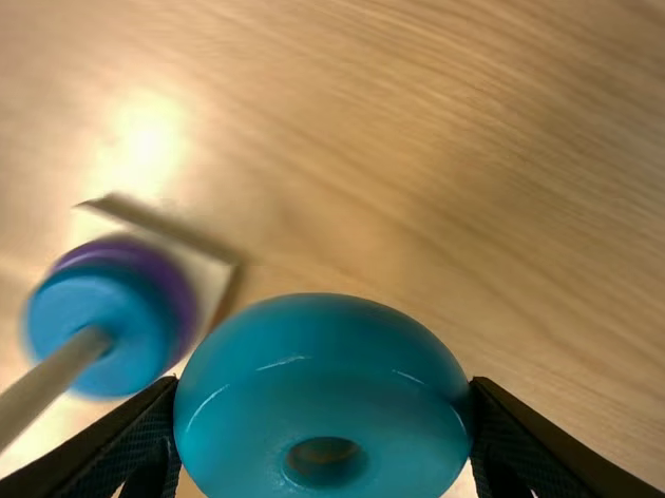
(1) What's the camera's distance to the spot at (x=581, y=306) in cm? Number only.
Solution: 24.5
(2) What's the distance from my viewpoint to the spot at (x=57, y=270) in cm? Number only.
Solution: 18.3
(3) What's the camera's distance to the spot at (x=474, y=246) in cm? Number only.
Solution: 23.3
